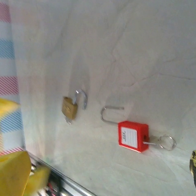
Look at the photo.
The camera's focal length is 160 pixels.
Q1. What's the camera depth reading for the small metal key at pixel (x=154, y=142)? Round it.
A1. 9 inches

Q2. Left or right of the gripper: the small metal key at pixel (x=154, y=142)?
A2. right

